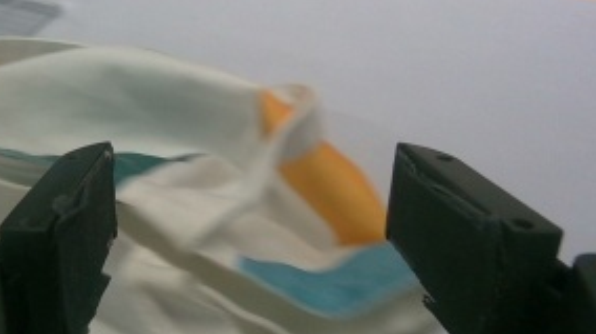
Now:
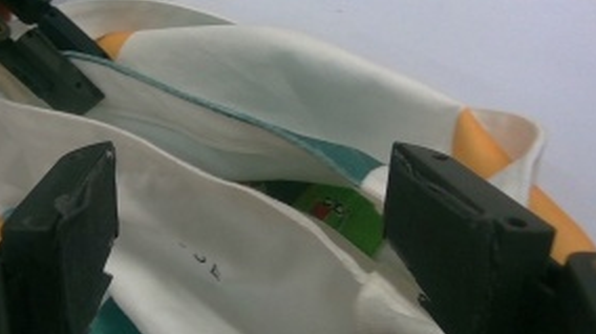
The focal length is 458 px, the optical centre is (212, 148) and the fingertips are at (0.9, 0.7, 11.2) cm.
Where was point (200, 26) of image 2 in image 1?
[43, 55]
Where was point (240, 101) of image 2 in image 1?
[87, 117]
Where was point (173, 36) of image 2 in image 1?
[18, 68]
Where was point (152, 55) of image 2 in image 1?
[2, 88]
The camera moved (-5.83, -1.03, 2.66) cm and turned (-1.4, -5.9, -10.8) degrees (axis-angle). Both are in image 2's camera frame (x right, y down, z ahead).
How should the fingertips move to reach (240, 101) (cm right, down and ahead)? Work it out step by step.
Match in image 1: (87, 117)
Lens distortion: small
Without the rotation = (87, 117) rotated by (1.4, 5.9, 10.8) degrees = (145, 88)
Disparity in x = 145 − 240 = -95 px
Pixels from centre = 145 − 212 = -67 px
Depth = (focal length × move right − pixels from centre × move ahead) / disparity = (458 × (-5.83) − (-67) × 2.66) / (-95) = (-2670.14 − (-178.22)) / (-95) = -2491.92 / (-95) = 26.2 cm
Right of the camera = (x − centre x) × depth / focal length = (240 − 212) × 26.2 / 458 = 1.6 cm
Down from the camera = (y − centre y) × depth / focal length = (101 − 148) × 26.2 / 458 = -2.7 cm
From the fingertips = (right, down, depth) − fingertips = (1.6, -2.7, 26.2) − (0.9, 0.7, 11.2) = (0.7, -3.4, 15.0) cm
Is that point where the fingertips would close? no
